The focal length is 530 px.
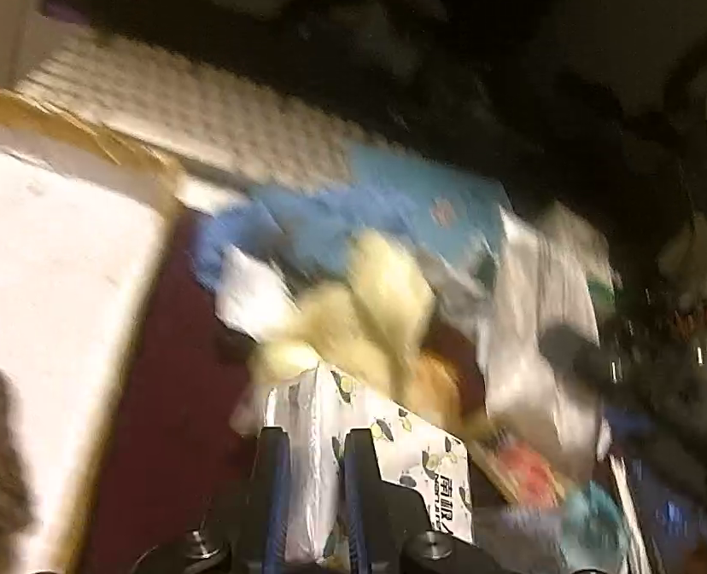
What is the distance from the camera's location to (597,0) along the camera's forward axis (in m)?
0.345

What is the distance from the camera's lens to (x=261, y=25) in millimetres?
363

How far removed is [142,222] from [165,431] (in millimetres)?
128

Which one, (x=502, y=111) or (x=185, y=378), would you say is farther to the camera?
(x=502, y=111)

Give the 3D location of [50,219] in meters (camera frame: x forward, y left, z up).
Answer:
(0.235, 0.154, 0.036)

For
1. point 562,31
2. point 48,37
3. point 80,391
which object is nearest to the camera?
point 80,391

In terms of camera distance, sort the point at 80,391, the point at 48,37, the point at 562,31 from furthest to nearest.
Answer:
the point at 48,37 > the point at 562,31 > the point at 80,391

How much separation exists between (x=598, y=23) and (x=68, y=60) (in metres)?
0.408

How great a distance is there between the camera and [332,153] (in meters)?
0.373

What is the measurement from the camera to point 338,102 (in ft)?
1.324

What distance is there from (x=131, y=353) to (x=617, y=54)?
422 millimetres

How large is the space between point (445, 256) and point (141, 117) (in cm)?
22.1

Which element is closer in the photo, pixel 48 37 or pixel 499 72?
pixel 499 72

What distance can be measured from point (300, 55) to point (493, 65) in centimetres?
15.4

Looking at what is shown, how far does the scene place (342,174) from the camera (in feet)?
1.185

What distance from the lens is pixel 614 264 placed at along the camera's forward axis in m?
0.413

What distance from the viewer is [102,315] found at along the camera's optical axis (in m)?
0.212

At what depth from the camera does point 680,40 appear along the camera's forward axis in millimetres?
355

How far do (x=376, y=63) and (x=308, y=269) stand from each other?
216 mm

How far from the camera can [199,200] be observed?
1.009 ft

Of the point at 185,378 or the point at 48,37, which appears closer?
the point at 185,378

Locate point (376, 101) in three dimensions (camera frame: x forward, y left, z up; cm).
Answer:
(40.4, -2.0, 14.9)

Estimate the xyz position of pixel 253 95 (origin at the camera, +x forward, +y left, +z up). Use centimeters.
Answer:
(37.9, 7.5, 14.8)
